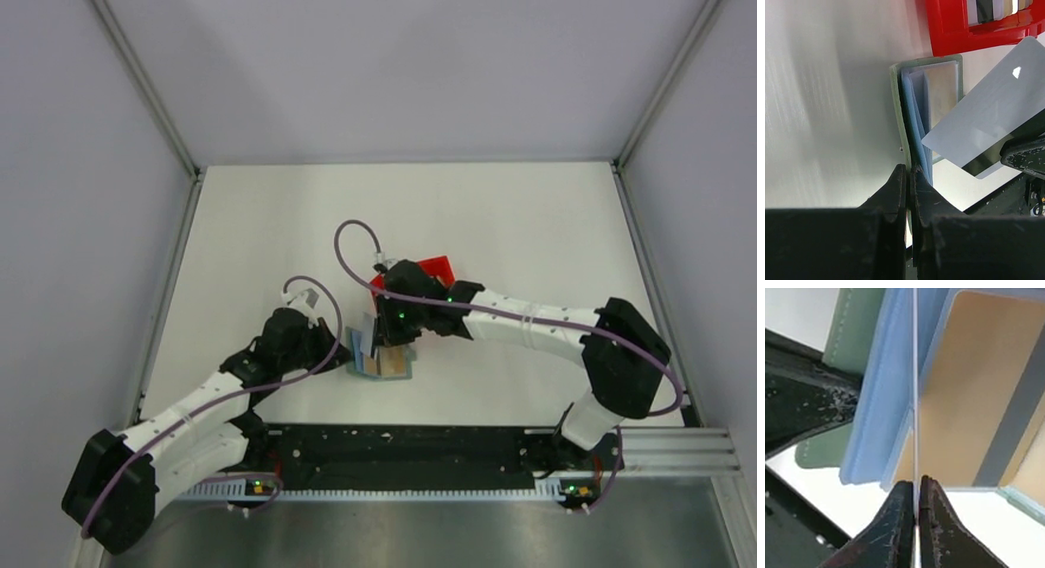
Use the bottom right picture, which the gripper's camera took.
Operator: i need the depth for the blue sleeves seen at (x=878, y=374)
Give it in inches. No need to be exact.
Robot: approx. 7 in
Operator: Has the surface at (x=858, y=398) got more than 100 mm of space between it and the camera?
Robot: yes
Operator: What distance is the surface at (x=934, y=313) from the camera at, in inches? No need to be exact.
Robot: approx. 7 in
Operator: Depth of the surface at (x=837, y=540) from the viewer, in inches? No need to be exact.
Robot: approx. 12 in
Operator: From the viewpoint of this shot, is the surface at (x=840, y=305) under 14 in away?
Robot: yes
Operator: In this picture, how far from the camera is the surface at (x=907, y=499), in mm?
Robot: approx. 126 mm
